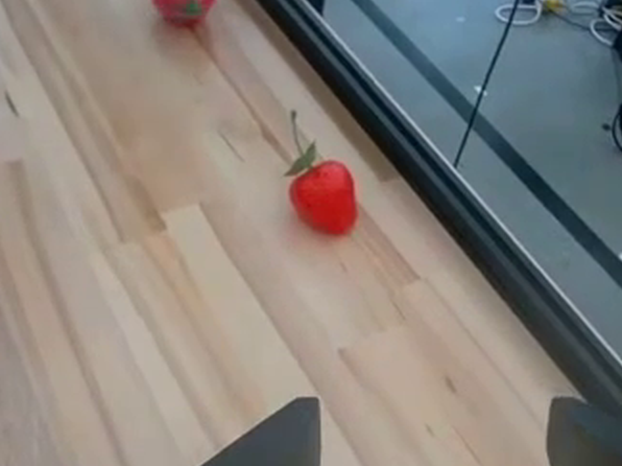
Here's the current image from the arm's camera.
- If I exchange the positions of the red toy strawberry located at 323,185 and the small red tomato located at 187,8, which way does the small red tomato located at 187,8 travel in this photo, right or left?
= right
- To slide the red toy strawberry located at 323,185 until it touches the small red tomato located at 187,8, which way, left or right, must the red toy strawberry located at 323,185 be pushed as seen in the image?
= left
